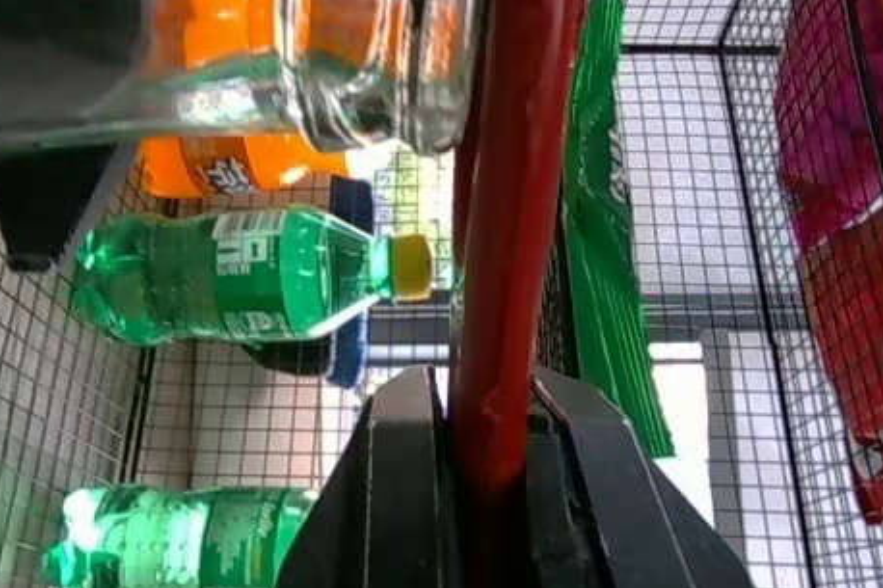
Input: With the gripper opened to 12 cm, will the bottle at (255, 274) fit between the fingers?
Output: yep
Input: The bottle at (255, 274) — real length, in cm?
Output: 14.3 cm
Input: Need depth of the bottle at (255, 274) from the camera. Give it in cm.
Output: 29.5 cm
